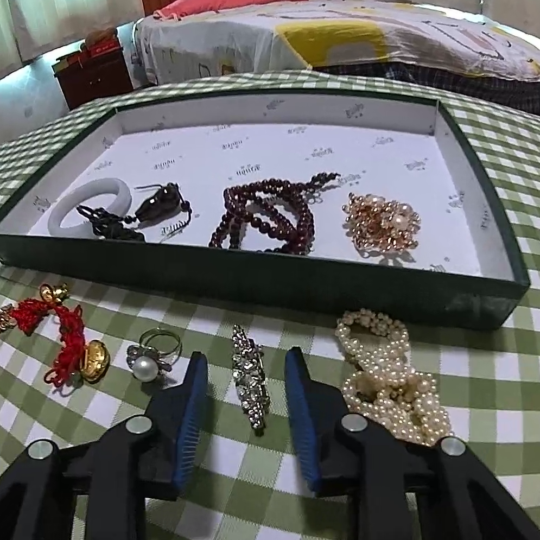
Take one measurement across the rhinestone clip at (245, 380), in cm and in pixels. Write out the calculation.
Real size ≈ 1.3 cm
Endpoints: (233, 382), (266, 377)
Size in pixels = √((266 − 233)² + (382 − 377)²) = 33 px
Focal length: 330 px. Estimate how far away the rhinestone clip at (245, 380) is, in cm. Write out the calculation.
Depth = focal length × real size / size in pixels = 330 × 1.3 / 33 = 13.0 cm
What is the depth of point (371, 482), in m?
0.056
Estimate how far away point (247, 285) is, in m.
0.145
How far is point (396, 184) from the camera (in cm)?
20.2
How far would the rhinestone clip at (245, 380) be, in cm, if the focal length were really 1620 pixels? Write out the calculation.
Depth = focal length × real size / size in pixels = 1620 × 1.3 / 33 = 63.8 cm
